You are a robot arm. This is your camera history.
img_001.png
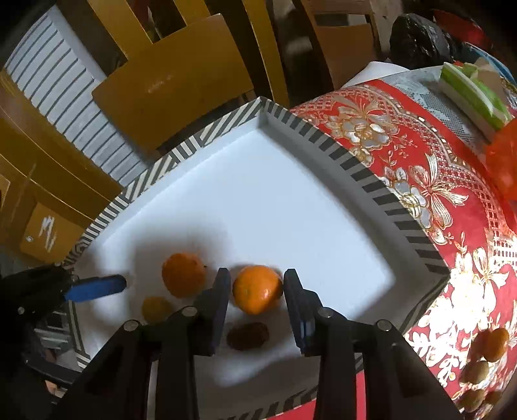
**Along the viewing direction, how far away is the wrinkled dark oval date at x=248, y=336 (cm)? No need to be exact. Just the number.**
11

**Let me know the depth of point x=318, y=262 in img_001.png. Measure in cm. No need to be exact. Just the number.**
13

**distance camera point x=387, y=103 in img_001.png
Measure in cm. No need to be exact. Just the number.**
18

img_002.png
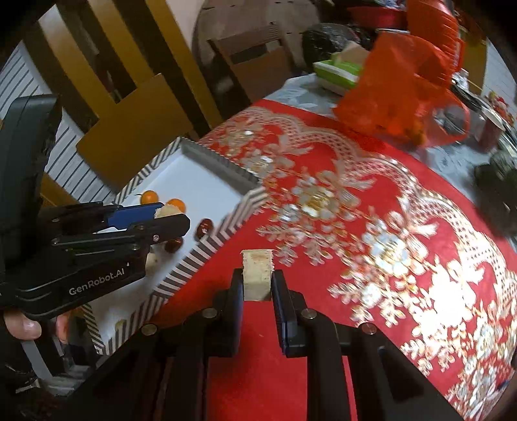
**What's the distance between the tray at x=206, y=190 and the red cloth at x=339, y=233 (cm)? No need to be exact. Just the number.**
19

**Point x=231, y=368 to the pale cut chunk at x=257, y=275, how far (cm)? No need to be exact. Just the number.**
14

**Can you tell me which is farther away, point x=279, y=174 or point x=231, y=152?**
point x=231, y=152

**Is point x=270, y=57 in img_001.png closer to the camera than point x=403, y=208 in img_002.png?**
No

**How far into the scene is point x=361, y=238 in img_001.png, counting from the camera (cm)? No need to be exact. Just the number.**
13

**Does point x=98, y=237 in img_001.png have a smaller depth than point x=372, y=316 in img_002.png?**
No

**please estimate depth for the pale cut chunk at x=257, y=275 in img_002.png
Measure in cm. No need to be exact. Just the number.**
10

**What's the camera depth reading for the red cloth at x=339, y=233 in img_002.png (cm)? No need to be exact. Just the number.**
20

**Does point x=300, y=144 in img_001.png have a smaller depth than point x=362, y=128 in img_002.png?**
Yes

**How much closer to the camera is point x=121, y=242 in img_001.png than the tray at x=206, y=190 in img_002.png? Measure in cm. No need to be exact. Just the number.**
9

